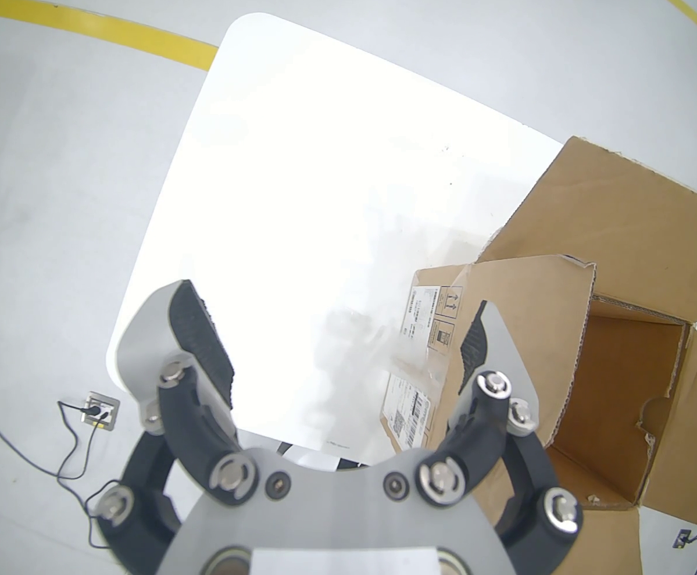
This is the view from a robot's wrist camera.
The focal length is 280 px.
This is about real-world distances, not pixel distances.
Prompt: distance between the spot at x=372, y=167 and the spot at x=125, y=149?
Response: 1.045 metres

Prompt: distance between the spot at x=406, y=361 and the spot at x=413, y=307?
Response: 0.077 metres

Prompt: distance between the spot at x=415, y=149 and the spot at x=112, y=61?
Response: 1.279 metres

